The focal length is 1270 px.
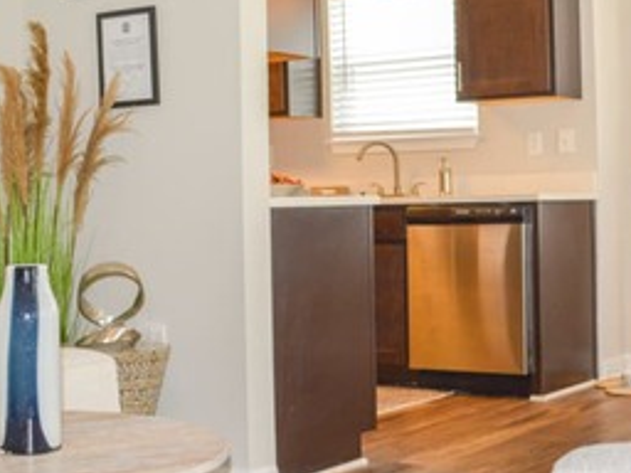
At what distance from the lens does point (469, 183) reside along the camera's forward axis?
6577 mm

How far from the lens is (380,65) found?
695 cm

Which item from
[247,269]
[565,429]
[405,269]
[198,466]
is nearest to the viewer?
[198,466]

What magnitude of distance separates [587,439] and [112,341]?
192 centimetres

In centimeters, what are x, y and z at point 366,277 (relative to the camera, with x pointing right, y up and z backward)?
(17, -14, -430)

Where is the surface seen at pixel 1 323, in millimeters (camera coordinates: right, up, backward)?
(-495, -137, -2043)

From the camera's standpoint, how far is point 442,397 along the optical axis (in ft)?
19.1

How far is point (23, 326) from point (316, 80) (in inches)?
195

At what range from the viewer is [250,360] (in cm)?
386

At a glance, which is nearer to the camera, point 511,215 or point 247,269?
point 247,269

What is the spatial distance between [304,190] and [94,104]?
2420mm

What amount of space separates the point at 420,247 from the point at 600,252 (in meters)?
0.97

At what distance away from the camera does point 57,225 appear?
401 centimetres

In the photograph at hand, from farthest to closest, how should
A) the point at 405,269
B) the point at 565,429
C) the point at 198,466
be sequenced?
the point at 405,269 > the point at 565,429 > the point at 198,466

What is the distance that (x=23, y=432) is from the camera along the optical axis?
200cm

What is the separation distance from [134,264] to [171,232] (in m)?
0.19

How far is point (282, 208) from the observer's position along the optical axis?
13.0ft

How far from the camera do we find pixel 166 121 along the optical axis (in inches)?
160

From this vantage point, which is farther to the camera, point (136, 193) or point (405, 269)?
point (405, 269)

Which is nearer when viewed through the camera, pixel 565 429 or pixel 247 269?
pixel 247 269

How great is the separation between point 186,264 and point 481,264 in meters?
2.16

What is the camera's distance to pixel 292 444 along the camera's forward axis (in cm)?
400

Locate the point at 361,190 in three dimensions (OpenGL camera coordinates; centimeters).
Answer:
(25, 25, -692)
